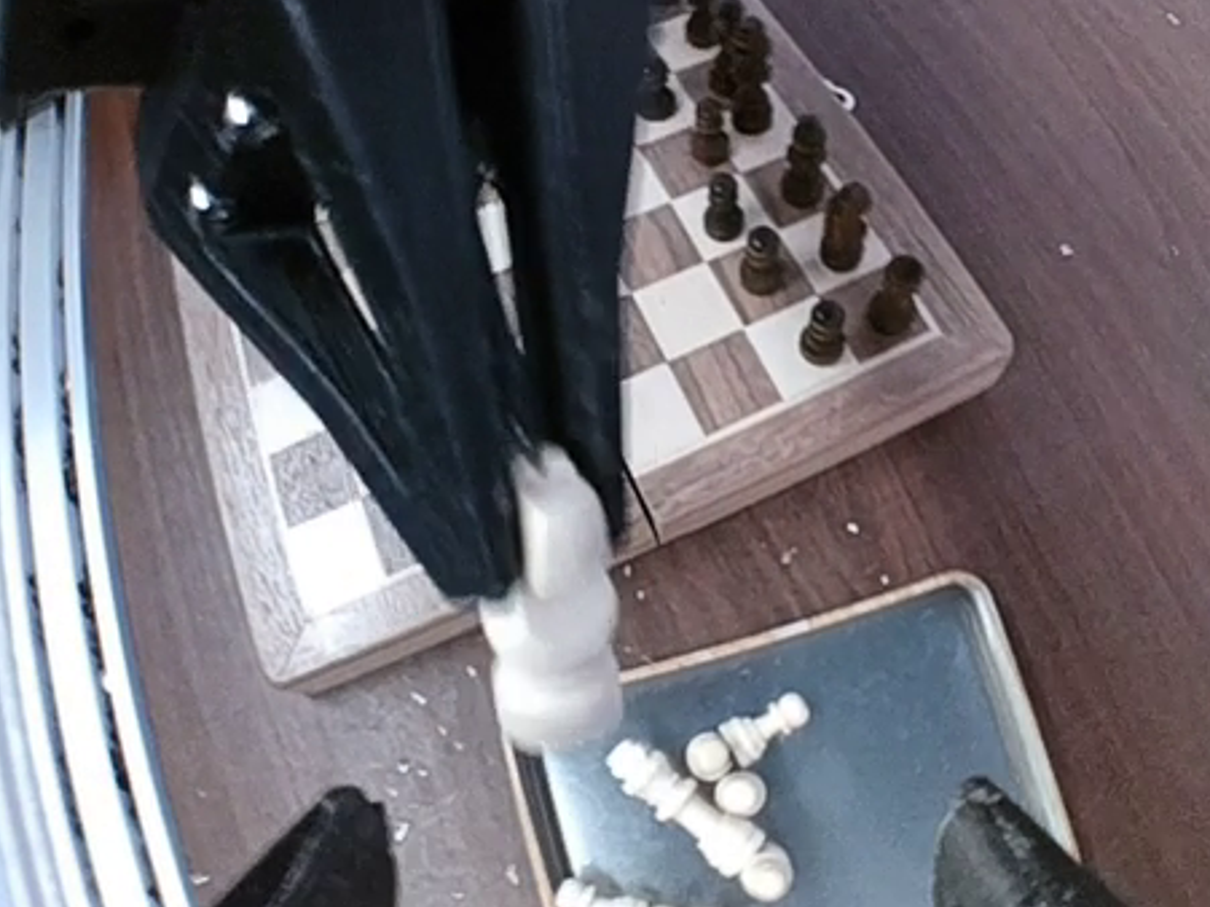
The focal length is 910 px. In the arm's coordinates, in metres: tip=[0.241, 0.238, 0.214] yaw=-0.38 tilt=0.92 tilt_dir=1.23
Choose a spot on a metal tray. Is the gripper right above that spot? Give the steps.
Metal tray: at (905, 674)
Spot straight below the gripper: (694, 816)
Gap right in the picture ≈ 0.072 m
Gap up in the picture ≈ 0.044 m
Picture right, in the arm's axes = (cos(yaw), sin(yaw)) = (cos(-0.38), sin(-0.38)) = (0.929, -0.371)
Picture up, in the arm's axes = (-sin(yaw), cos(yaw)) = (0.371, 0.929)
Move = gap right * picture right + gap up * picture up = 0.072 * (0.929, -0.371) + 0.044 * (0.371, 0.929) = (0.083, 0.014) m
Target = tip + move = (0.241, 0.238) + (0.083, 0.014) = (0.324, 0.252) m
Length of the move = sqrt(0.083^2 + 0.014^2) = 0.084 m
Lined up (within 0.02 m)? 0.084 >= 0.02, so no
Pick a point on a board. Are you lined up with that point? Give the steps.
Board: at (731, 419)
Spot straight below the gripper: (694, 816)
Gap right in the picture ≈ 0.016 m
Gap up in the picture ≈ 0.129 m
Picture right, in the arm's axes = (cos(yaw), sin(yaw)) = (cos(-0.38), sin(-0.38)) = (0.929, -0.371)
Picture up, in the arm's axes = (-sin(yaw), cos(yaw)) = (0.371, 0.929)
Move = gap right * picture right + gap up * picture up = 0.016 * (0.929, -0.371) + 0.129 * (0.371, 0.929) = (0.063, 0.114) m
Target = tip + move = (0.241, 0.238) + (0.063, 0.114) = (0.304, 0.352) m
Length of the move = sqrt(0.063^2 + 0.114^2) = 0.130 m
Lined up (within 0.02 m)? 0.130 >= 0.02, so no
